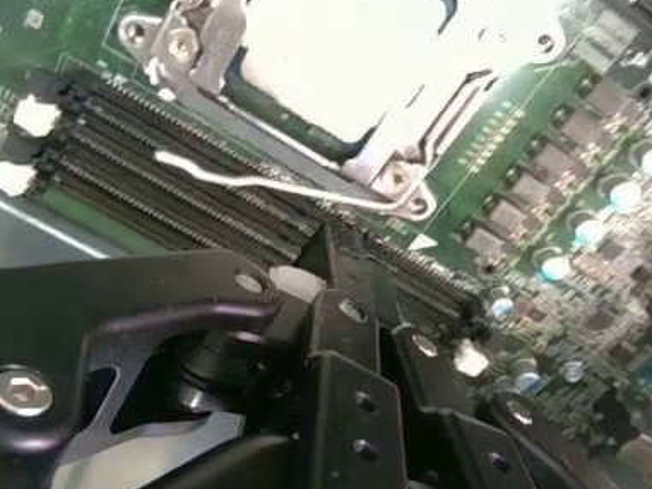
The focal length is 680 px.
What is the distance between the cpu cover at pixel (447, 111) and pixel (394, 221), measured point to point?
About 38 millimeters

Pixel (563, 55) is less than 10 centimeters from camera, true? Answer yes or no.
No

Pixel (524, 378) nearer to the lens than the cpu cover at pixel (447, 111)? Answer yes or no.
No

